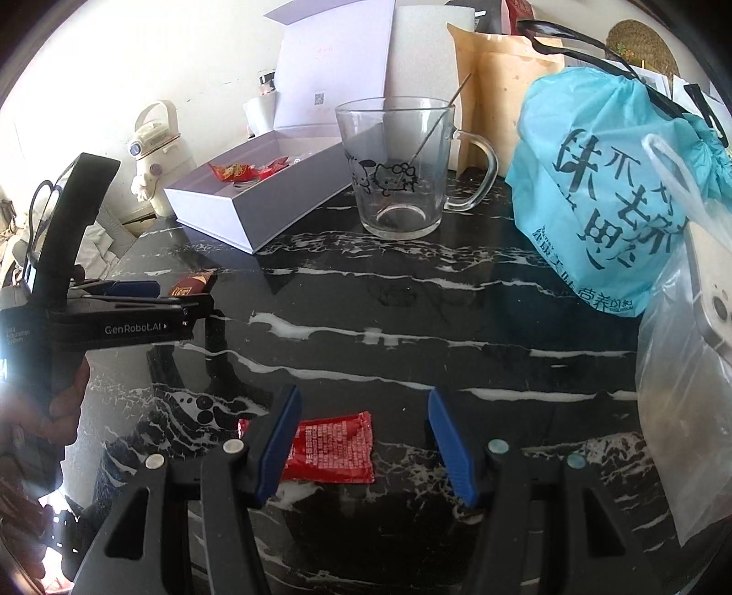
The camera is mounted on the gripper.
(1) Work out whether point <594, 367> or point <209, 188> is the more distant one. Answer in a sentence.
Solution: Point <209, 188> is farther.
(2) Give the depth of the bright red snack packet near <331, 446> relative to the camera. Answer in a sentence.
Solution: Its depth is about 12.2 cm.
(3) Quick check: how far is point <209, 188> from point <458, 231>? Answer in a sentence.
Solution: They're about 36.6 cm apart.
